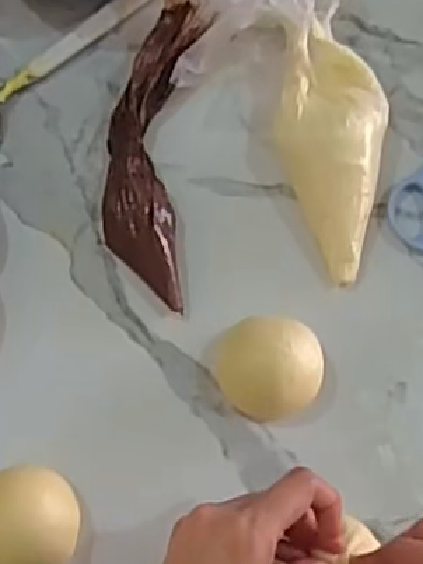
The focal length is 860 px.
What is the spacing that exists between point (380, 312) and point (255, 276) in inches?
2.93

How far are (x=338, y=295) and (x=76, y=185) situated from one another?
0.545 feet

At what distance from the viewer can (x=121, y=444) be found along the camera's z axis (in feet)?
1.518

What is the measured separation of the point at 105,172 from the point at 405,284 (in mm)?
187

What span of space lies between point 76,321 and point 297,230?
140mm

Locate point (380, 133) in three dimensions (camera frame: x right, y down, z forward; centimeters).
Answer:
(9.6, -8.4, 50.2)

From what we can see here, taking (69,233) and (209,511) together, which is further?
(69,233)

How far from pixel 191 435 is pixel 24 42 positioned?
262mm

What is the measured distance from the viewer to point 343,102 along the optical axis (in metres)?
0.493

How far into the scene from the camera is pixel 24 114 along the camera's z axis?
51.3 cm

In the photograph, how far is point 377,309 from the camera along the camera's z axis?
1.649 feet

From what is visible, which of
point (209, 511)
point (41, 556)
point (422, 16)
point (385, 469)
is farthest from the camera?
point (422, 16)

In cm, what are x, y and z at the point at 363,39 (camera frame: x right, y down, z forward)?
(9.5, -15.2, 55.4)

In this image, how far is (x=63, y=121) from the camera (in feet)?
1.689

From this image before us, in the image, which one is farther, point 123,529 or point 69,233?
point 69,233

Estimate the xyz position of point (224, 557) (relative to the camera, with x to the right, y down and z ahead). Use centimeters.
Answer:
(0.5, 11.4, 35.1)

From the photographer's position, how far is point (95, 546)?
44.7 cm

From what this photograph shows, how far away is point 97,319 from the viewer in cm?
48.3

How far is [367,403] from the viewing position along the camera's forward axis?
19.10 inches

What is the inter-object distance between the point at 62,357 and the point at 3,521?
0.098 meters

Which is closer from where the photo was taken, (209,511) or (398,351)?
(209,511)

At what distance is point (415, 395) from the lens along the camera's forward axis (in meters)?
0.488

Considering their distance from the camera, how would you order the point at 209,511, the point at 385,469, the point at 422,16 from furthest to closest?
the point at 422,16
the point at 385,469
the point at 209,511
